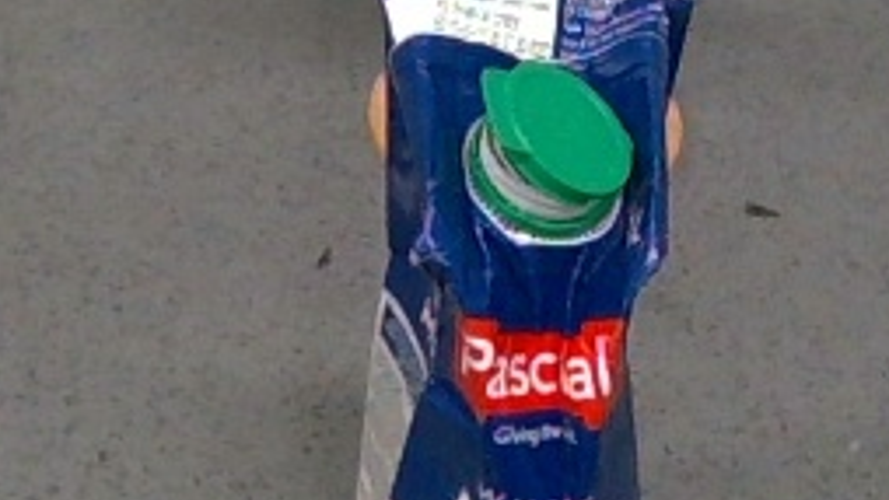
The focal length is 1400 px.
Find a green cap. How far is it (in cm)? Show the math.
Pixel: (551, 152)
Opposite edges: (535, 231), (567, 66)
Span in pixels = sqrt((567 - 535)^2 + (231 - 66)^2) = 168 px
Physical span ≈ 3.3 cm
Depth = focal length * physical span / span in pixels = 1400 * 3.3 / 168 = 27.5 cm
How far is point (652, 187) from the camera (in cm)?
26.5
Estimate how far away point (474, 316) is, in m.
0.261
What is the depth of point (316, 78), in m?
0.613
